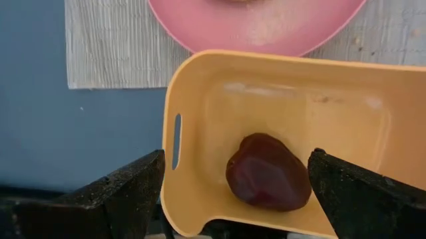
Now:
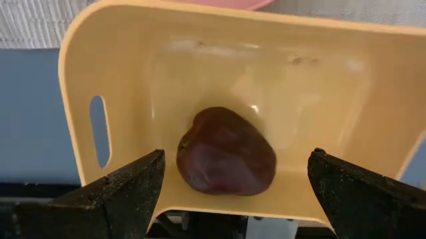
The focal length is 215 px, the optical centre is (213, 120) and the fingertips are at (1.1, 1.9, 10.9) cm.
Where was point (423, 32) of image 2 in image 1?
[424, 70]
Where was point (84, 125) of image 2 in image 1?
[170, 133]
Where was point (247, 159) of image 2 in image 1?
[287, 174]
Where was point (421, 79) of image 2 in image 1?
out of view
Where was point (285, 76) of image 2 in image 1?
[316, 112]
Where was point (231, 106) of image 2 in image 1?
[271, 136]
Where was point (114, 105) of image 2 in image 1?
[185, 125]
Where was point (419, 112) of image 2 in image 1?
out of view
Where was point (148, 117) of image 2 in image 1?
[203, 141]
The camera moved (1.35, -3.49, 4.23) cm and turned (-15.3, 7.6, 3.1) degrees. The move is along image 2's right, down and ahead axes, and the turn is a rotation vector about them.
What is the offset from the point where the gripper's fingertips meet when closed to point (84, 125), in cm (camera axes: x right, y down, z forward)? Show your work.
In image 1: (170, 133)
Lens distortion: small
Without the rotation = (170, 133) rotated by (15.3, -7.6, -3.1) degrees = (137, 78)
Disparity in x = 137 − 84 = 53 px
Pixels from centre = 137 − 213 = -76 px
Depth = (focal length × move right − pixels from centre × move ahead) ÷ disparity = (215 × 1.35 − (-76) × 4.23) ÷ 53 = (290.25 − (-321.48)) ÷ 53 = 611.73 ÷ 53 = 11.5 cm
Right of the camera = (x − centre x) × depth ÷ focal length = (84 − 213) × 11.5 ÷ 215 = -6.9 cm
Down from the camera = (y − centre y) × depth ÷ focal length = (125 − 120) × 11.5 ÷ 215 = 0.3 cm
Offset = (right, down, depth) − fingertips = (-6.9, 0.3, 11.5) − (1.1, 1.9, 10.9) = (-8.0, -1.6, 0.6) cm
Between the fingers? no
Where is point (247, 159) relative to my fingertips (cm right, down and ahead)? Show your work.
In image 1: (287, 174)
Lens distortion: small
Without the rotation = (287, 174) rotated by (15.3, -7.6, -3.1) degrees = (256, 112)
Disparity in y = 112 − 159 = -47 px
Pixels from centre = 112 − 120 = -8 px
Depth = (focal length × move down − pixels from centre × move ahead) ÷ disparity = (215 × (-3.49) − (-8) × 4.23) ÷ (-47) = (-750.35 − (-33.84)) ÷ (-47) = -716.51 ÷ (-47) = 15.2 cm
Right of the camera = (x − centre x) × depth ÷ focal length = (247 − 213) × 15.2 ÷ 215 = 2.4 cm
Down from the camera = (y − centre y) × depth ÷ focal length = (159 − 120) × 15.2 ÷ 215 = 2.8 cm
Offset = (right, down, depth) − fingertips = (2.4, 2.8, 15.2) − (1.1, 1.9, 10.9) = (1.3, 0.9, 4.3) cm
Between the fingers? no
